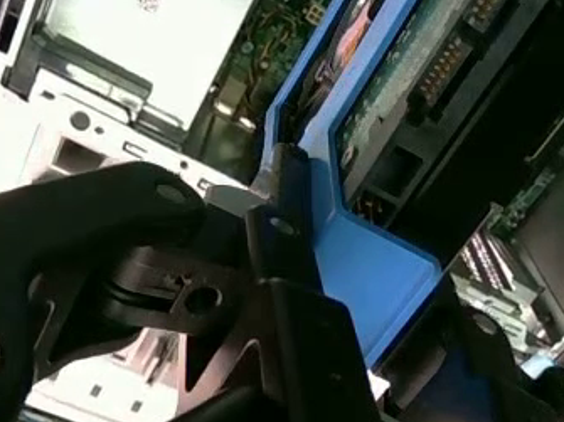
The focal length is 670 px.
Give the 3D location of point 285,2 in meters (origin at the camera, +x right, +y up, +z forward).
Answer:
(0.002, 0.130, 0.428)

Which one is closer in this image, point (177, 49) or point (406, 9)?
point (406, 9)

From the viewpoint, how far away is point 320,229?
0.13m

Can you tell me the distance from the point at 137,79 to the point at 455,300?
21.8 cm

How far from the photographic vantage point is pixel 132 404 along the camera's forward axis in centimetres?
61.1

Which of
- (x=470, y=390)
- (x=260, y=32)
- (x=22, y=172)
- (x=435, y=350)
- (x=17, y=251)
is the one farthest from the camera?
(x=22, y=172)

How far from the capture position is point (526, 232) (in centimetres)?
48.5

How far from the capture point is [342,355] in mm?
87

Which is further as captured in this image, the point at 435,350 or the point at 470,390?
the point at 435,350

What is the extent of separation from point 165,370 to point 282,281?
1.638 feet

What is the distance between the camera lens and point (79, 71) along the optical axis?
0.978 feet

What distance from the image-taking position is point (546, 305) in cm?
40.2

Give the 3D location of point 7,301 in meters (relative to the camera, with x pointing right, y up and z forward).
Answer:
(-0.031, -0.010, 0.076)

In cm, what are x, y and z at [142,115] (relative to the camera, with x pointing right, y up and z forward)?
(-6.4, 4.4, 31.4)

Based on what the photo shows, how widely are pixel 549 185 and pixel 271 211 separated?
410 millimetres

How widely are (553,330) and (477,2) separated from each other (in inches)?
11.86

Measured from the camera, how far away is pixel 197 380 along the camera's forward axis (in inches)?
4.17

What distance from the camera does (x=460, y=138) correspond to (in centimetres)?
12.8

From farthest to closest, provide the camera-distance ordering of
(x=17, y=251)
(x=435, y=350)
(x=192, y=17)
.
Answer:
1. (x=192, y=17)
2. (x=435, y=350)
3. (x=17, y=251)

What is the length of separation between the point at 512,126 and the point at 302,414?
7.6 centimetres

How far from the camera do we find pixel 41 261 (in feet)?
0.28

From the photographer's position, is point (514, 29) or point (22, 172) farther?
point (22, 172)

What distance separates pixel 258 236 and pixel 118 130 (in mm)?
206
